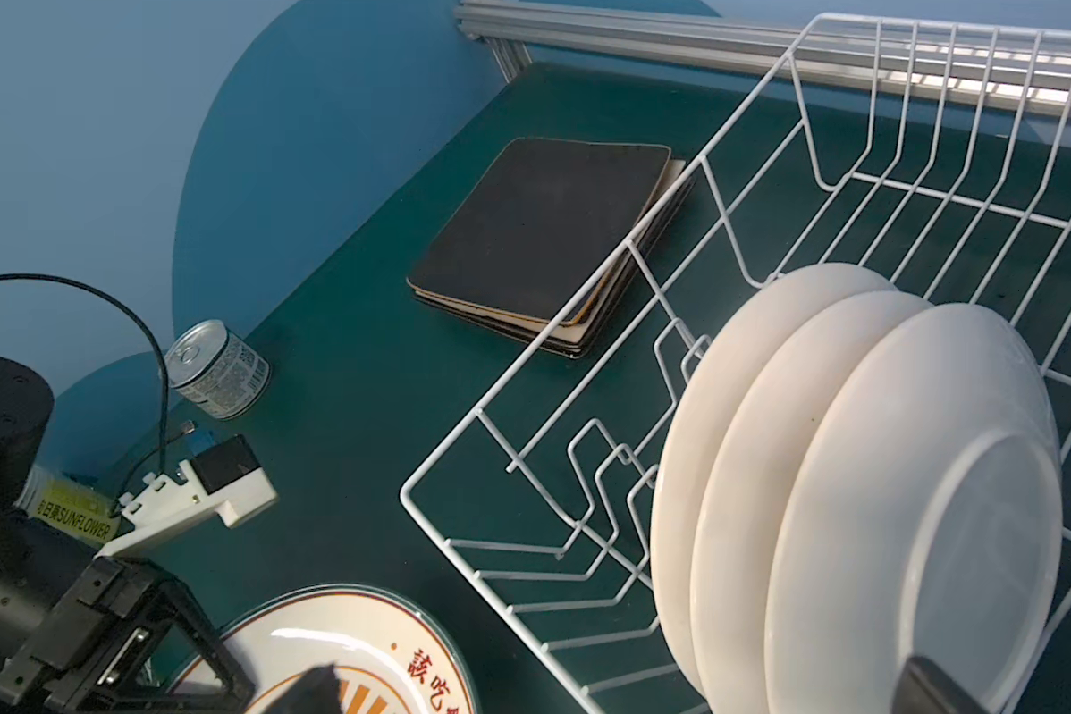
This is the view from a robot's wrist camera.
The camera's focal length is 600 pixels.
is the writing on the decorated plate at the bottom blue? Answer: No, it's red.
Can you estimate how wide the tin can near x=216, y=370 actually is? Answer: Approximately 0.097 m.
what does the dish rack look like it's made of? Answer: It looks like white-coated metal wire.
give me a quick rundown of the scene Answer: A white wire rack holding white plates stands on a dark green tabletop, with a stack of dark-covered notebooks behind it. On the left there's a small can, a yellow-labelled container and some black and white robot hardware with a cable. A decorated plate sits at the bottom, and the wall behind is painted in shades of blue.
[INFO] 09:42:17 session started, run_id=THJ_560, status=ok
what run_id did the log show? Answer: THJ_560
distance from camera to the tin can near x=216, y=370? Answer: 0.587 m or so.
